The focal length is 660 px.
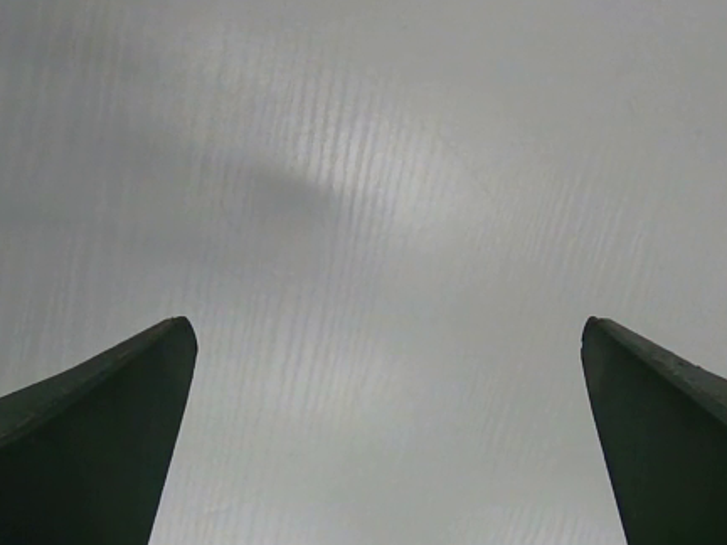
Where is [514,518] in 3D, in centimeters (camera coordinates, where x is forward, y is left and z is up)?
(28.6, -6.6, -10.9)

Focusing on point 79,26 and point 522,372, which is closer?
point 79,26

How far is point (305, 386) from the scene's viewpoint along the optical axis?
0.785ft

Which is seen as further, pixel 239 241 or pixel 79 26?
pixel 239 241

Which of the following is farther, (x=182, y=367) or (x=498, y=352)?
(x=498, y=352)

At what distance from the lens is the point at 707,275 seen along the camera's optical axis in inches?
11.07

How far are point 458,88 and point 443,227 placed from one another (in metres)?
0.050

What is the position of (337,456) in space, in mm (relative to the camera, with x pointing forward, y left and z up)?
(251, 10, -71)

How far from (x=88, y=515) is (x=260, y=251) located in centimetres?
12.8

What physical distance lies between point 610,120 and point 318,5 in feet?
0.392

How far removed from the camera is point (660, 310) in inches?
10.97

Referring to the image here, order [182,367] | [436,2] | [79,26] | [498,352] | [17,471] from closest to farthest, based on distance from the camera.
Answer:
[17,471] < [182,367] < [79,26] < [436,2] < [498,352]

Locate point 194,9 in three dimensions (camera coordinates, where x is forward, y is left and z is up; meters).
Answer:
(0.195, 0.051, 0.079)

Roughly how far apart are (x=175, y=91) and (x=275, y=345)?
0.091 metres

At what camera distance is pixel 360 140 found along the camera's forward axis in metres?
0.221

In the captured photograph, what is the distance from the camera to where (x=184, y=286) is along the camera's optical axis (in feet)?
0.712

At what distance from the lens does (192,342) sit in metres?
0.151

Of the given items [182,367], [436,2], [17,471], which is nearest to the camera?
[17,471]

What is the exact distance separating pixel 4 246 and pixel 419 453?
16.5 centimetres

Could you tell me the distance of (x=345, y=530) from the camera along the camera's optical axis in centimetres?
26.1

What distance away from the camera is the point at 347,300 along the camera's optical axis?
235 mm

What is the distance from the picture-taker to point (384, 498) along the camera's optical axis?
26.3cm

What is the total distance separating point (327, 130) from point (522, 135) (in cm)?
7.4
